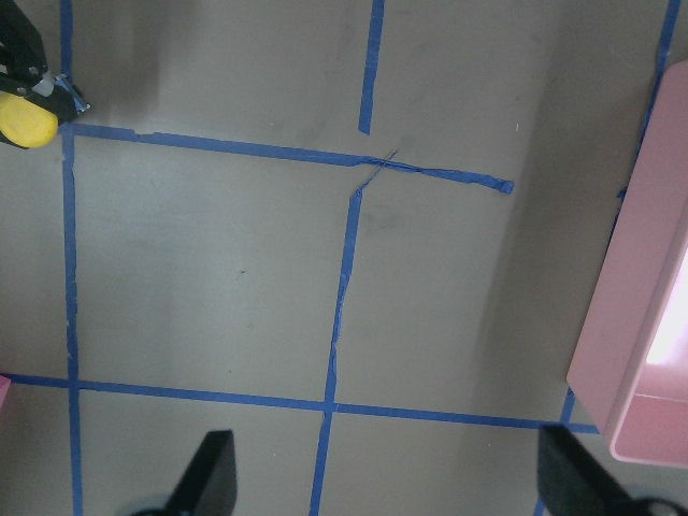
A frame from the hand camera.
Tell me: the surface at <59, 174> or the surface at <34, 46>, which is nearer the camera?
surface at <34, 46>
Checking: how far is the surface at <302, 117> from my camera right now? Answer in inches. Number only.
16.3
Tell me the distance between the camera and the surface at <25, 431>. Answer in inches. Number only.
18.9
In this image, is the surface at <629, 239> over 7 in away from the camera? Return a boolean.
true
